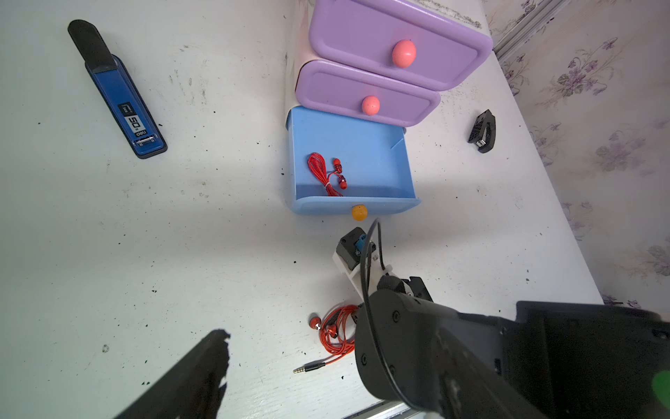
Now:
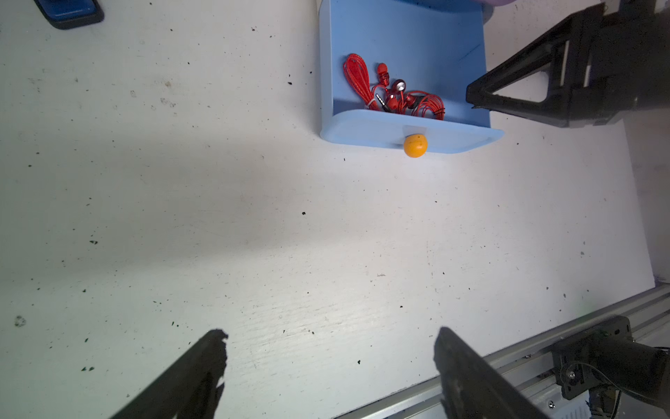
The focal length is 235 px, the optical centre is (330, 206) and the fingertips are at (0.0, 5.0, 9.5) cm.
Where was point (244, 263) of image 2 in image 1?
[253, 301]
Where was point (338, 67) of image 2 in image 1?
[303, 163]
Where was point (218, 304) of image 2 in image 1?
[235, 333]
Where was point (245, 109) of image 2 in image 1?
[253, 194]
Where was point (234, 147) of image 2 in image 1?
[245, 219]
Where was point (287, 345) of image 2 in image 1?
[285, 364]
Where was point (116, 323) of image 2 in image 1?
[166, 348]
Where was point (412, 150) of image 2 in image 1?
[357, 216]
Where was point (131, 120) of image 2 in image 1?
[181, 209]
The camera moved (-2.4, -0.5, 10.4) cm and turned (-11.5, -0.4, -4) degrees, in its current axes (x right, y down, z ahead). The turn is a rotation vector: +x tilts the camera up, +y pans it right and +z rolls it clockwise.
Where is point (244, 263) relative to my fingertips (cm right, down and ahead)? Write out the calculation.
Same point in image 1: (253, 301)
Lens distortion: small, but non-square pixels can throw off triangulation
Depth ≈ 21.4 cm
Right of the camera ≈ -7.8 cm
Down from the camera ≈ 4.8 cm
From the fingertips = (right, down, depth) - fingertips = (-7.8, 4.8, 21.4) - (0.0, 5.0, 9.5) = (-7.8, -0.2, 11.9) cm
Would closing now pinch that exact spot? no
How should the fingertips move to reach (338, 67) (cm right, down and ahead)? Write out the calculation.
Same point in image 1: (303, 163)
Lens distortion: small, but non-square pixels can throw off triangulation
Depth ≈ 26.4 cm
Right of the camera ≈ 0.9 cm
Down from the camera ≈ -14.6 cm
From the fingertips = (right, down, depth) - fingertips = (0.9, -14.6, 26.4) - (0.0, 5.0, 9.5) = (0.9, -19.6, 16.9) cm
Would closing now pinch that exact spot? no
